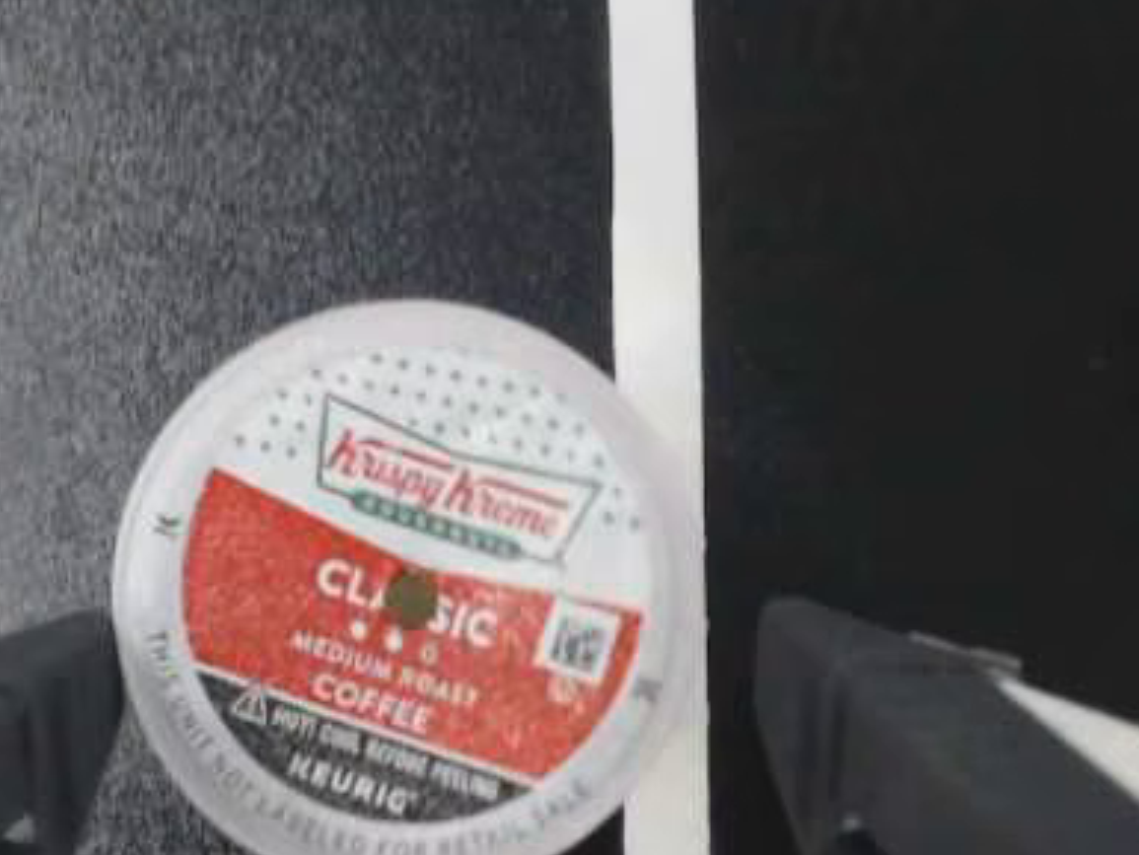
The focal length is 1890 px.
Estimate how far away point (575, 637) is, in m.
0.159
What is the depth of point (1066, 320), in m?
0.195
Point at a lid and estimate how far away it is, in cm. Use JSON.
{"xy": [406, 563], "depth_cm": 16.2}
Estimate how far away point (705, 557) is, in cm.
19.5
